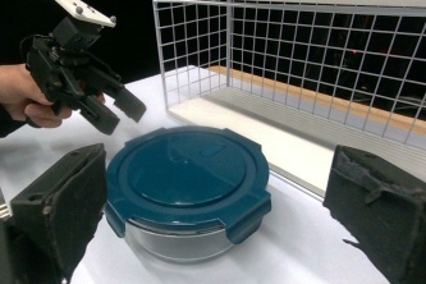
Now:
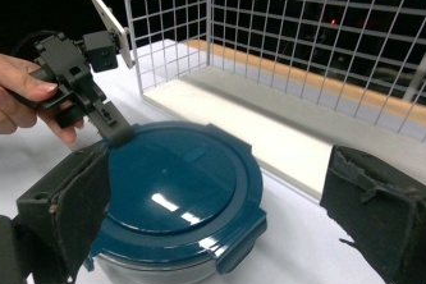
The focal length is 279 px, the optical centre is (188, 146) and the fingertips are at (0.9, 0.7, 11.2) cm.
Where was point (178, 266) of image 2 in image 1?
[193, 232]
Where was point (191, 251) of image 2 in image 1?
[203, 219]
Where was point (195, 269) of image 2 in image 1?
[208, 236]
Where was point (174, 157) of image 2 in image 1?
[193, 152]
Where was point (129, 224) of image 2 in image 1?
[154, 198]
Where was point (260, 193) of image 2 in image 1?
[266, 181]
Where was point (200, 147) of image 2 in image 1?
[216, 146]
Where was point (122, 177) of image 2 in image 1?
[149, 165]
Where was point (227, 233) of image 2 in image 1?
[235, 208]
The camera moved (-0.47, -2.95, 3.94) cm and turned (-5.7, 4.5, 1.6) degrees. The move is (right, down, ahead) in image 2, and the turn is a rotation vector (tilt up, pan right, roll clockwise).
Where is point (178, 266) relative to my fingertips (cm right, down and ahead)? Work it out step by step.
Same point in image 1: (193, 232)
Lens distortion: small
Corrected for the turn = (193, 232) rotated by (5.7, -4.5, -1.6) degrees = (173, 203)
Shift in y = 203 - 266 = -63 px
Pixels from centre = 203 - 146 = 57 px
Depth = (focal length · move down - pixels from centre · move ahead) / shift = (279 · (-2.95) - 57 · 3.94) / (-63) = (-823.05 - 224.58) / (-63) = -1047.63 / (-63) = 16.6 cm
Right of the camera = (x - centre x) · depth / focal length = (178 - 188) · 16.6 / 279 = -0.6 cm
Down from the camera = (y - centre y) · depth / focal length = (266 - 146) · 16.6 / 279 = 7.1 cm
Offset = (right, down, depth) - fingertips = (-0.6, 7.1, 16.6) - (0.9, 0.7, 11.2) = (-1.5, 6.4, 5.4) cm
Between the fingers? no
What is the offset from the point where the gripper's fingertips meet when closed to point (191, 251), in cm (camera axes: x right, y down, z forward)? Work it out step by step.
Same point in image 1: (203, 219)
Lens distortion: small
Corrected for the turn = (203, 219) rotated by (5.7, -4.5, -1.6) degrees = (183, 190)
Shift in y = 190 - 251 = -61 px
Pixels from centre = 190 - 146 = 44 px
Depth = (focal length · move down - pixels from centre · move ahead) / shift = (279 · (-2.95) - 44 · 3.94) / (-61) = (-823.05 - 173.36) / (-61) = -996.41 / (-61) = 16.3 cm
Right of the camera = (x - centre x) · depth / focal length = (191 - 188) · 16.3 / 279 = 0.2 cm
Down from the camera = (y - centre y) · depth / focal length = (251 - 146) · 16.3 / 279 = 6.1 cm
Offset = (right, down, depth) - fingertips = (0.2, 6.1, 16.3) - (0.9, 0.7, 11.2) = (-0.7, 5.4, 5.1) cm
Between the fingers? no
